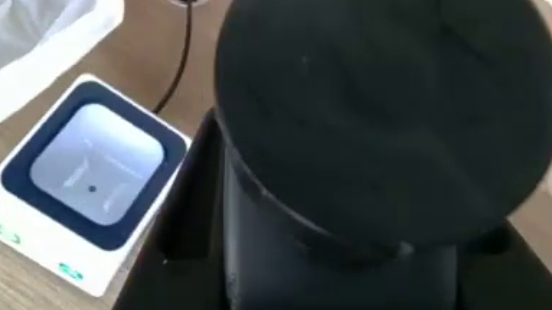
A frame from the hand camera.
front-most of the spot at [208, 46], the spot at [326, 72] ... The spot at [326, 72].
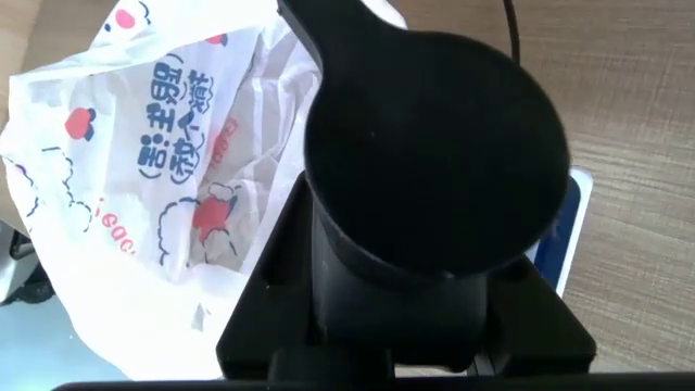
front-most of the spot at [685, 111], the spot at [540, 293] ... The spot at [540, 293].
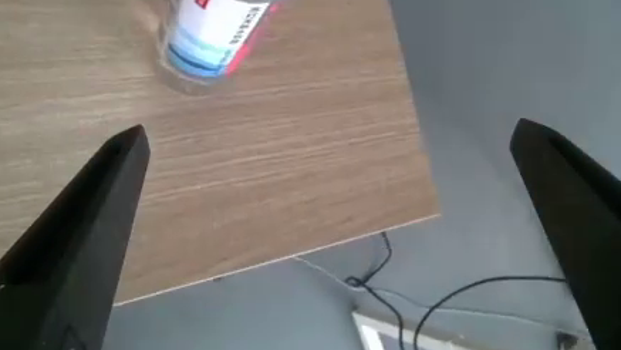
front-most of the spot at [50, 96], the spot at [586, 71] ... The spot at [50, 96].
